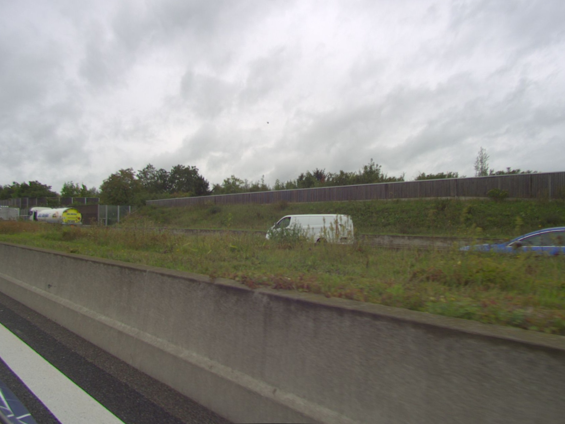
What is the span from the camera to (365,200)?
33.2 meters

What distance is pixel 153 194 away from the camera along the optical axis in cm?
7747

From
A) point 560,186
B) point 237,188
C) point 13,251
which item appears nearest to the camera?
point 13,251

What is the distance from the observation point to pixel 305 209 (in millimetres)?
35717

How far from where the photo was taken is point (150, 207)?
5901 cm

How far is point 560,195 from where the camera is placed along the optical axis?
24.3m

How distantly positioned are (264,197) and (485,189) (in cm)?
2342

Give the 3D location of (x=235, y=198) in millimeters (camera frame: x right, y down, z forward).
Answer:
(-6272, -1687, 46240)

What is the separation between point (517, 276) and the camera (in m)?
3.16

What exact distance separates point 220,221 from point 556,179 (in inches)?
1238

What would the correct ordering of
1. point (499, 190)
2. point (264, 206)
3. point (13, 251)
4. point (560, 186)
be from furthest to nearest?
point (264, 206)
point (499, 190)
point (560, 186)
point (13, 251)

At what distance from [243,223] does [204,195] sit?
1945cm

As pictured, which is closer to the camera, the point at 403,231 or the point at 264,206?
the point at 403,231

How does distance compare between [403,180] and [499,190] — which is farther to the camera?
[403,180]

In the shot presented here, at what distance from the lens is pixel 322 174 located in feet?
145

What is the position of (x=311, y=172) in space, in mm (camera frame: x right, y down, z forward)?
(3751, -4896, 45267)

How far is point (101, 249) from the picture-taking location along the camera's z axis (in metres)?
7.01

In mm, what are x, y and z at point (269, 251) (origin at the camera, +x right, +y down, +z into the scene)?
(-264, 774, 7123)

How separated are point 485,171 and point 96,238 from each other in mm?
32028

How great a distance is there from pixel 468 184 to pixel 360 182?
11.2m

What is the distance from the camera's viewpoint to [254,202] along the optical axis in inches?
1715

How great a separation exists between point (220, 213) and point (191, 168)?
37229mm

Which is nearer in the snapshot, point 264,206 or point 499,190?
point 499,190
